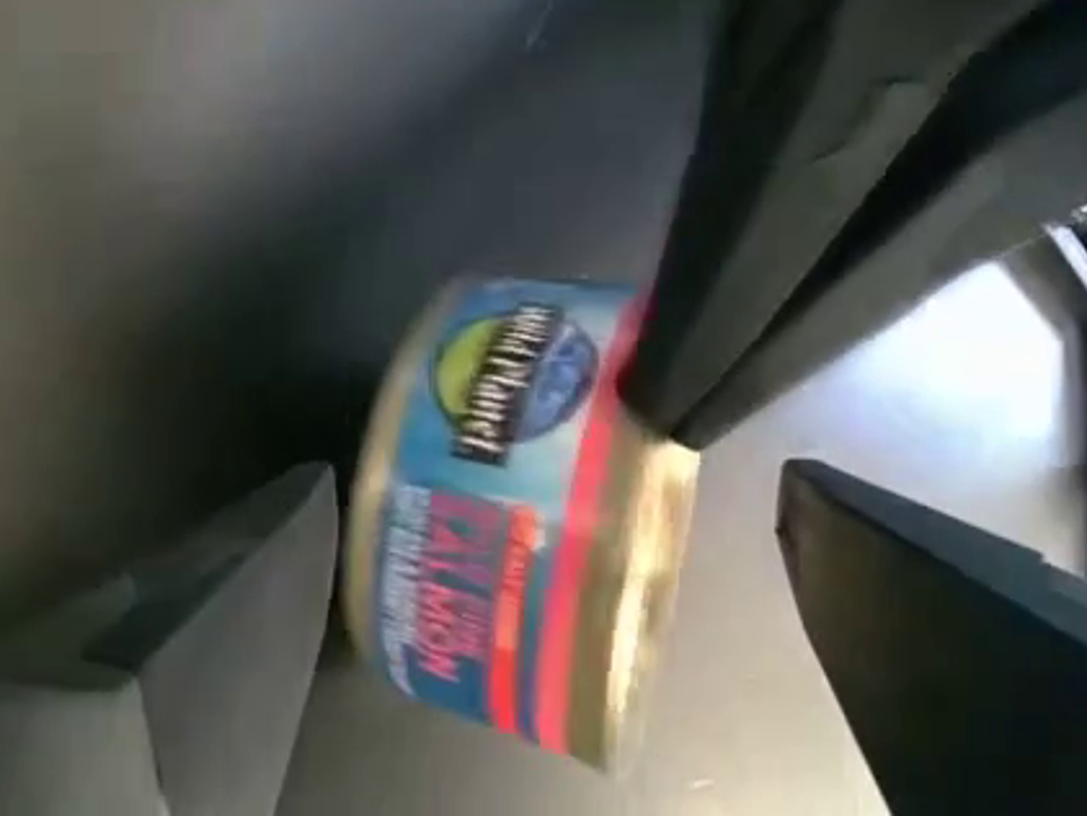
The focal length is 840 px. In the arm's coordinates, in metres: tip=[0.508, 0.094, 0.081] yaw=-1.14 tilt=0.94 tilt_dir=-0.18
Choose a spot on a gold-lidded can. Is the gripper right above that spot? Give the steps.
Gold-lidded can: pixel (520, 489)
Spot straight below the gripper: (519, 507)
Error right in the image ≈ 0.001 m
Error up in the image ≈ 0.003 m
Image right, in the arm's axes = (cos(yaw), sin(yaw)) = (cos(-1.14), sin(-1.14)) = (0.418, -0.909)
Image up, in the arm's axes = (-sin(yaw), cos(yaw)) = (0.909, 0.418)
Move = error right × image right + error up × image up = 0.001 × (0.418, -0.909) + 0.003 × (0.909, 0.418) = (0.003, 0.000) m
New position = tip + move = (0.508, 0.094) + (0.003, 0.000) = (0.511, 0.094) m
Length of the move = √(0.003² + 0.000²) = 0.003 m
Lined up (within 0.02 m)? 0.003 < 0.02, so yes
